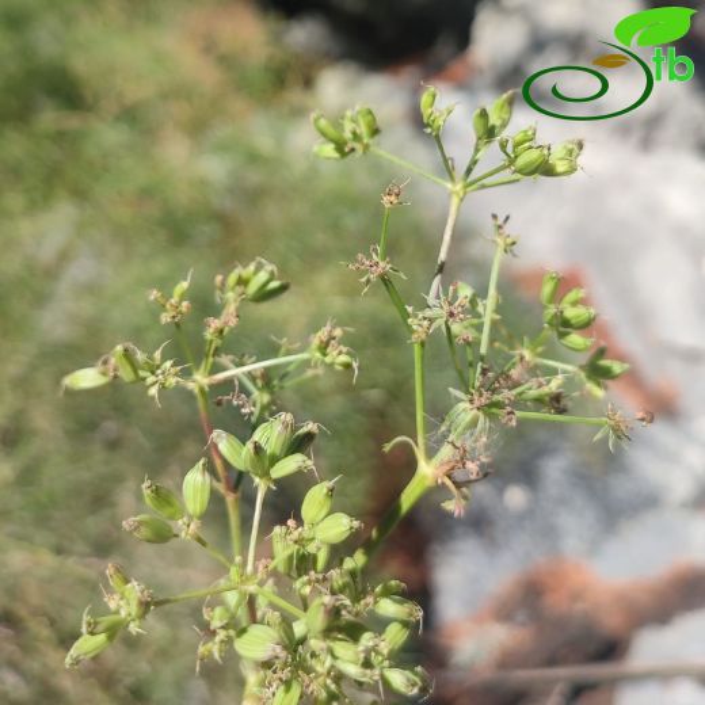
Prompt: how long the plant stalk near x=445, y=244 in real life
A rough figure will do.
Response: The length of the plant stalk near x=445, y=244 is about 0.01 metres.

